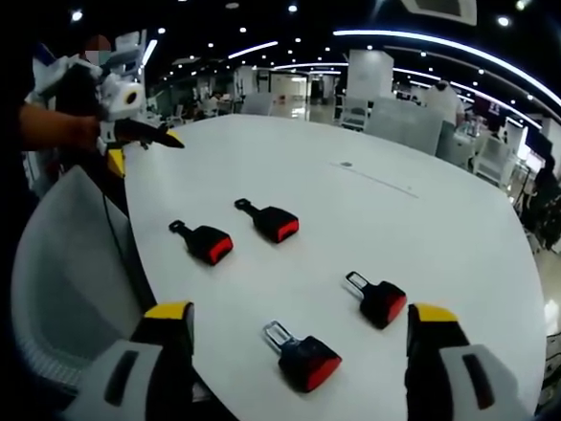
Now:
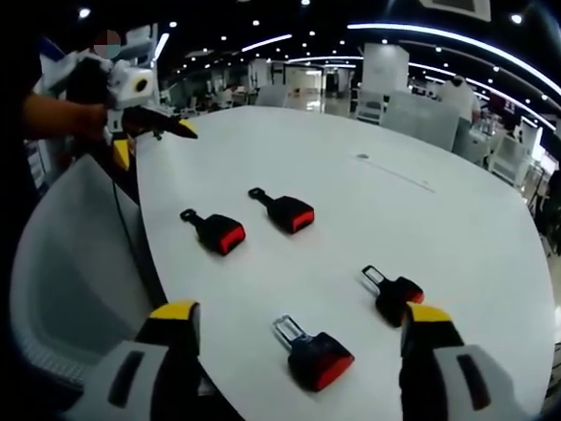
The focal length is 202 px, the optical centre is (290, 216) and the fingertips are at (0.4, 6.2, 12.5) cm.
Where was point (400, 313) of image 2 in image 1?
[385, 316]
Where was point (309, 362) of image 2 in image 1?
[299, 365]
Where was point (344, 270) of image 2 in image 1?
[328, 276]
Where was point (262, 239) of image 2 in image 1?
[249, 249]
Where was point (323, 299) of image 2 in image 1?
[309, 304]
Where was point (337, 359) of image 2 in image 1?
[325, 361]
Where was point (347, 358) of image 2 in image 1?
[335, 359]
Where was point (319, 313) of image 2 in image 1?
[305, 318]
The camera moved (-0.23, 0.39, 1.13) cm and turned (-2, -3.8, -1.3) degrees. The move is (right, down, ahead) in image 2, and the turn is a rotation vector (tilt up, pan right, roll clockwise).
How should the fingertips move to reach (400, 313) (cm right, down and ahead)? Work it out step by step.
Same point in image 1: (385, 316)
Lens distortion: too large to triangulate
Depth: about 17.6 cm
Right of the camera: about 11.9 cm
Down from the camera: about 10.5 cm
From the fingertips = (right, down, depth) - fingertips = (11.9, 10.5, 17.6) - (0.4, 6.2, 12.5) = (11.5, 4.3, 5.1) cm
Would the fingertips close on that exact spot? no
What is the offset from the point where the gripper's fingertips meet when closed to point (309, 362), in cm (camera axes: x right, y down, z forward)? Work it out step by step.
Same point in image 1: (299, 365)
Lens distortion: too large to triangulate
Depth: about 14.2 cm
Right of the camera: about 1.7 cm
Down from the camera: about 12.8 cm
From the fingertips = (right, down, depth) - fingertips = (1.7, 12.8, 14.2) - (0.4, 6.2, 12.5) = (1.3, 6.6, 1.7) cm
Would the fingertips close on that exact spot? no
